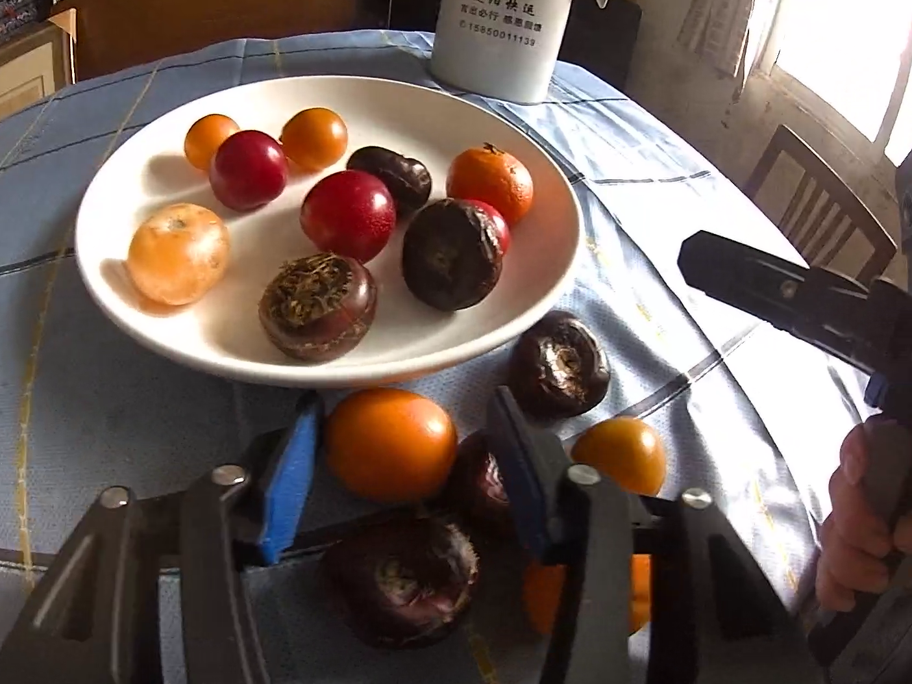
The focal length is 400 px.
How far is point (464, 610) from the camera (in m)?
0.085
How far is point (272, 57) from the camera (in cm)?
39.7
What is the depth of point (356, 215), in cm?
15.1
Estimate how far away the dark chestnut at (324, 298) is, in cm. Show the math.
Real span ≈ 4.0 cm
Edges: (284, 352), (354, 259)
Span in the image = sqrt((354 - 284)^2 + (352 - 259)^2) = 116 px
Distance = focal length * real span / span in the image = 400 * 4.0 / 116 = 13.8 cm
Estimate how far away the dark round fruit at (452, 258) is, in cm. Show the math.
Real span ≈ 4.3 cm
Edges: (452, 199), (452, 310)
Span in the image = 310 - 199 = 111 px
Distance = focal length * real span / span in the image = 400 * 4.3 / 111 = 15.5 cm
